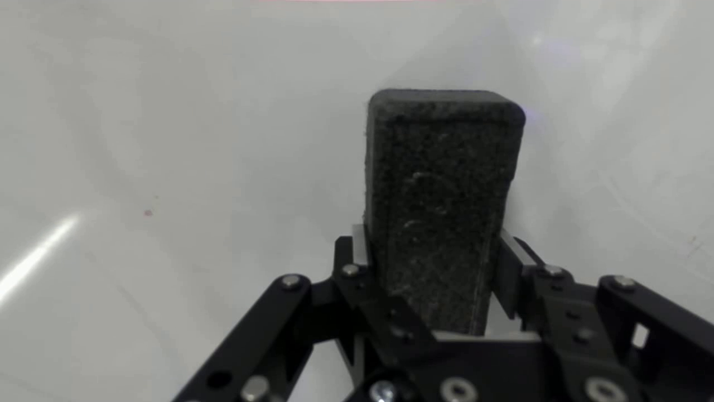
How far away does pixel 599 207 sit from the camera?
196 millimetres

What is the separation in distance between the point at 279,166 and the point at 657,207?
7.62 inches

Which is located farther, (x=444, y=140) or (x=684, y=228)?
(x=684, y=228)

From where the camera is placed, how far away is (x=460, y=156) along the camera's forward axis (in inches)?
5.33

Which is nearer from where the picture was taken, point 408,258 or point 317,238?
point 408,258

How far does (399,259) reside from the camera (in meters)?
0.15

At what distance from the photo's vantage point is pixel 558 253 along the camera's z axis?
0.20 meters

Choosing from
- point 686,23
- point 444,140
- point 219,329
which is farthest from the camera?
point 219,329

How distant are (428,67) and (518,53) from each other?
41 millimetres

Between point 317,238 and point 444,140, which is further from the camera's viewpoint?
point 317,238

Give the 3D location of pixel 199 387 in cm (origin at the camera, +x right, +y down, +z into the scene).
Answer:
(-3.4, 4.2, 8.5)

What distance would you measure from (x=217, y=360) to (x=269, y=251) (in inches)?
4.40

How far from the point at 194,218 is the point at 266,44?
9.3 cm

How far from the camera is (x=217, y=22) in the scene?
0.17 m

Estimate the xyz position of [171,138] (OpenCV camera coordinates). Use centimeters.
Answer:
(-8.5, -3.0, 18.1)

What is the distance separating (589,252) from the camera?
0.20m

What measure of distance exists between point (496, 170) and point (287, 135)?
0.10m

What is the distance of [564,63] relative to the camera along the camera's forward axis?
17.4 cm

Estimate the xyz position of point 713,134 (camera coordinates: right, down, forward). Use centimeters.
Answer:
(17.4, -3.2, 18.3)

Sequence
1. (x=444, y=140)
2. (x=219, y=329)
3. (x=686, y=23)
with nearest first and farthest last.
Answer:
(x=444, y=140) → (x=686, y=23) → (x=219, y=329)

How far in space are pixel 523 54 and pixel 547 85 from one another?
1.9 cm

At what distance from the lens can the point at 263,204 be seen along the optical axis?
19.4cm

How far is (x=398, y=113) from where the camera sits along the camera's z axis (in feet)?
0.42
